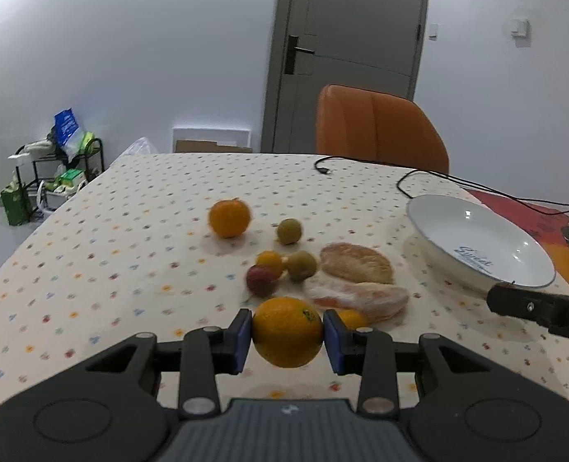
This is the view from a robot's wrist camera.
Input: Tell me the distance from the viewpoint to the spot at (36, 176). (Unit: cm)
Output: 160.4
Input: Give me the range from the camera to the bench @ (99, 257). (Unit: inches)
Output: 10.1
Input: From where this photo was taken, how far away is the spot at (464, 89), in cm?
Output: 118.3
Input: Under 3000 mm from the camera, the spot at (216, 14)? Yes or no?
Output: yes
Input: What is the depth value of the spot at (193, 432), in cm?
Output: 4.8
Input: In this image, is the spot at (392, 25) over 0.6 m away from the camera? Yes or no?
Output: yes
